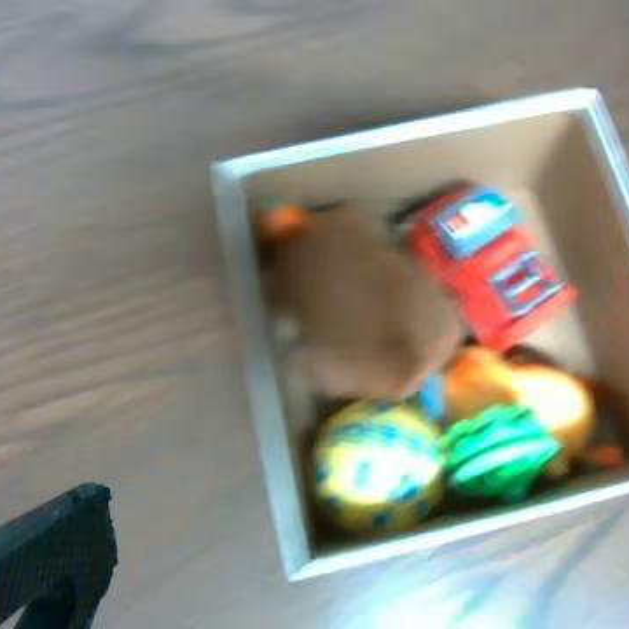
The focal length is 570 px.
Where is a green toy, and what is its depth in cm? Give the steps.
Position in the image: (491, 449)
Endpoints: (446, 453), (559, 453)
Size in the image = 559 - 446 = 113 px
Physical size ~ 5.3 cm
Depth = focal length * physical size / size in the image = 570 * 5.3 / 113 = 26.7 cm
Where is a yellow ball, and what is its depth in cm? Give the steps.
Position in the image: (376, 463)
Endpoints: (315, 466), (442, 466)
Size in the image = 442 - 315 = 127 px
Physical size ~ 5.8 cm
Depth = focal length * physical size / size in the image = 570 * 5.8 / 127 = 26.0 cm
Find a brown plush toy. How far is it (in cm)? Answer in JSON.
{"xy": [364, 306], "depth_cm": 26.2}
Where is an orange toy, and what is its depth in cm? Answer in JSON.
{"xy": [539, 393], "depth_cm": 28.6}
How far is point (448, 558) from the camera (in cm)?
31.6
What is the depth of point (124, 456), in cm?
32.7
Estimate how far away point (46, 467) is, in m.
0.325
